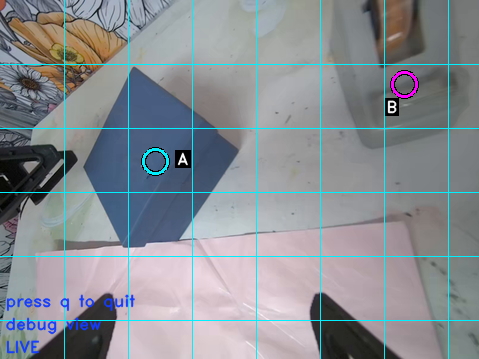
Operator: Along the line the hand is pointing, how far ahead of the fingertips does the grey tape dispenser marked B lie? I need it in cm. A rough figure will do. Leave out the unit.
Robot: 8
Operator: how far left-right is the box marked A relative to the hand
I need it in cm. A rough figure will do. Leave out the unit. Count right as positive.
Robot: -5
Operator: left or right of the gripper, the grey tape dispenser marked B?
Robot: right
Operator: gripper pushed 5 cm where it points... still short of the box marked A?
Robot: yes
